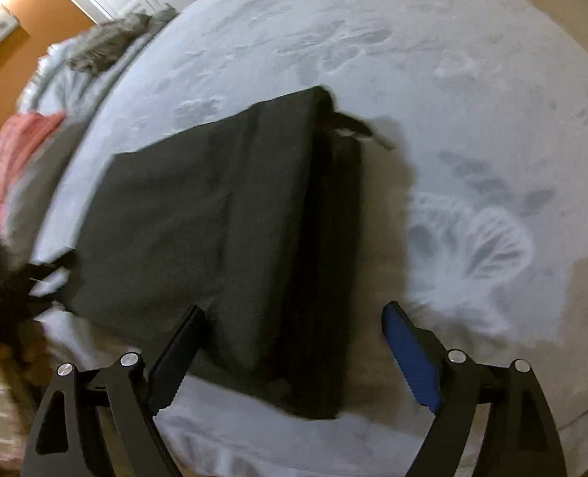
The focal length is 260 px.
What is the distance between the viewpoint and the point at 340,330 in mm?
130

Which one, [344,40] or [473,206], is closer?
[473,206]

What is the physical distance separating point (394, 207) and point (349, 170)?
37mm

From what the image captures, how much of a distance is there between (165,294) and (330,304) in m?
0.106

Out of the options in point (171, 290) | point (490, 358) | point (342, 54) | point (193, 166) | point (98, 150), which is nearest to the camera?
point (490, 358)

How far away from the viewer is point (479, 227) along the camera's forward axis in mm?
123

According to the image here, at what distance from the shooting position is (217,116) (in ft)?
0.848

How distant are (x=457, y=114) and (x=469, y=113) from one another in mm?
11

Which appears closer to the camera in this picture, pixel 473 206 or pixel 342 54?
pixel 473 206

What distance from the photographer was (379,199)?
155 mm

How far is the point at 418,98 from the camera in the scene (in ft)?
0.553

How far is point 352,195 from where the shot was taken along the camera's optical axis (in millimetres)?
153

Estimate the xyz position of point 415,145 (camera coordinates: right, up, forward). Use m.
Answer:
(0.085, 0.065, 0.157)

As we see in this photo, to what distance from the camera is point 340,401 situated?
0.388 feet

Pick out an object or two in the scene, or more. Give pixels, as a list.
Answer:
- pants [209,223]
- crumpled grey garment [105,43]

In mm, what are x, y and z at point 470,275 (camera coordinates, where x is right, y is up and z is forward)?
(98, -21, 117)

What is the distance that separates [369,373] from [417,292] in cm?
5.1

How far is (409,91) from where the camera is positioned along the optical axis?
0.174 meters
